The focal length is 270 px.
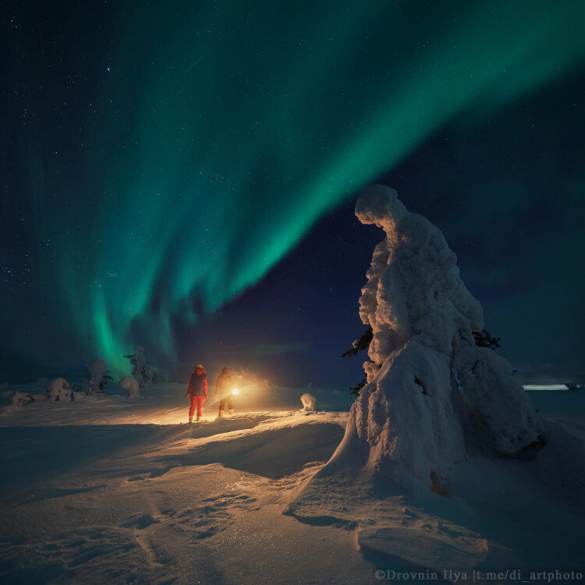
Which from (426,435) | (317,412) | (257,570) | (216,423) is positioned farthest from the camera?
(317,412)

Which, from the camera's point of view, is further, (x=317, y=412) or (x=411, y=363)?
(x=317, y=412)

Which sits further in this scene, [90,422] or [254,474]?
[90,422]

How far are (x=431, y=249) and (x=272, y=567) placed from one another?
547cm

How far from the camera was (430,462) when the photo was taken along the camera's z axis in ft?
12.4

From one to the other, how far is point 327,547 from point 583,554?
243cm

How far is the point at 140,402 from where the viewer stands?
58.8 ft

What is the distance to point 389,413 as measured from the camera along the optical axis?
13.1 feet

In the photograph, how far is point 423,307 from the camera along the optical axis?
17.0 feet

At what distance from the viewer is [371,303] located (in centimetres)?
597

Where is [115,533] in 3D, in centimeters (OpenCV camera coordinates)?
(-186, 254, 287)

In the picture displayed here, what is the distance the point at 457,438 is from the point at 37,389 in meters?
28.0

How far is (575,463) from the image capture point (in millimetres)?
3723

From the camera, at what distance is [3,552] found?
2656 mm

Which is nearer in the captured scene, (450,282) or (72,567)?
(72,567)

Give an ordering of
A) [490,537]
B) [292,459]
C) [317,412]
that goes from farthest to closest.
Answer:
1. [317,412]
2. [292,459]
3. [490,537]

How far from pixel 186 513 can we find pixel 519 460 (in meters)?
4.93

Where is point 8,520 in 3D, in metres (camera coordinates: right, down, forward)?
(-3.49, 2.80, 3.34)

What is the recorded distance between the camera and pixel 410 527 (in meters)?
2.71

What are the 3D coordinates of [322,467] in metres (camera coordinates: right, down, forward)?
(0.43, 2.53, 3.92)

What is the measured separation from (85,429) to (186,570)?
8.95 meters

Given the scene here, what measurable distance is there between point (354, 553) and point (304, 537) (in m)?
0.50

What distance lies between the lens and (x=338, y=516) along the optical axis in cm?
291
